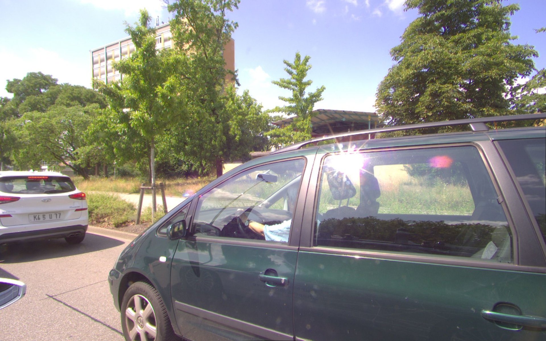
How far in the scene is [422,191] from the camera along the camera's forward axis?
4.72 feet

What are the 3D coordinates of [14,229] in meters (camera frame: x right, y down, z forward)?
(-4.71, 0.94, 5.07)

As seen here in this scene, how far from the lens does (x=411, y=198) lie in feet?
4.85

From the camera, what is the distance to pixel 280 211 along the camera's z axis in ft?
11.0

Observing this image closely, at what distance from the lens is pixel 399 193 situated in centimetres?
141

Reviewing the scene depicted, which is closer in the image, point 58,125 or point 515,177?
point 515,177

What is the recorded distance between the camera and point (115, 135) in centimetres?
1847

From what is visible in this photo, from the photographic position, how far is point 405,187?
1.42m

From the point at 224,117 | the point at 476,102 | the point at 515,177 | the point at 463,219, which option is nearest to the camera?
the point at 515,177

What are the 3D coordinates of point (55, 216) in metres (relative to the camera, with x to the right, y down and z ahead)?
(-4.37, 0.79, 5.60)

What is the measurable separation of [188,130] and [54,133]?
722 inches

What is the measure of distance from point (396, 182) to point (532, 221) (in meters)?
1.83

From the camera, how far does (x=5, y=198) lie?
5064mm

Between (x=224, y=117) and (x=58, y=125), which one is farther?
(x=58, y=125)

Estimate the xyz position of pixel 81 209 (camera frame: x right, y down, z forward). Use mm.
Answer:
(-4136, 687, 6008)

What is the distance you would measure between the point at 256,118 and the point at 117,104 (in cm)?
1085

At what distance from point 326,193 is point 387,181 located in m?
0.35

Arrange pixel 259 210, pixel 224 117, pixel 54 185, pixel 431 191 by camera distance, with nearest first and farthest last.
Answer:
pixel 431 191
pixel 259 210
pixel 54 185
pixel 224 117

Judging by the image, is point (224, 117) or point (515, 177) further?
point (224, 117)

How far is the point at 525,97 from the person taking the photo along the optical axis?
1651 centimetres

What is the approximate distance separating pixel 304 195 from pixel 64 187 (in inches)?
250

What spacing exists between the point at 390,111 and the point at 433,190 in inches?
535

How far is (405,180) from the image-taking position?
1.41 meters
